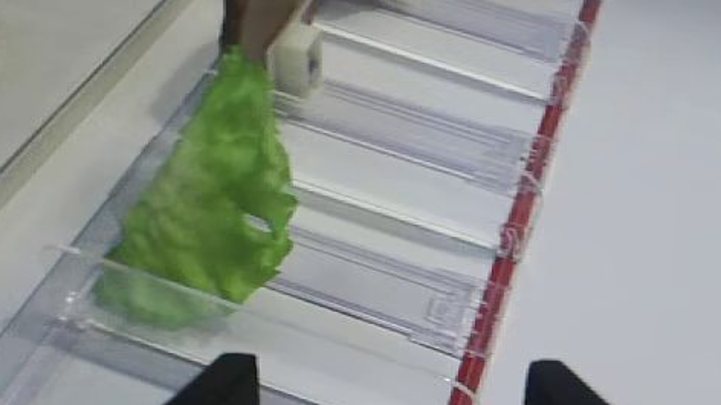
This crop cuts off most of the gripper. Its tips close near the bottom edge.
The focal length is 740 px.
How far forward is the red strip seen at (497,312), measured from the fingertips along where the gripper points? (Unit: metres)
0.201 m.
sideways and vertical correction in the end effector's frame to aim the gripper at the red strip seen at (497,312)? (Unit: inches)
Right 1.8 in / down 3.5 in.
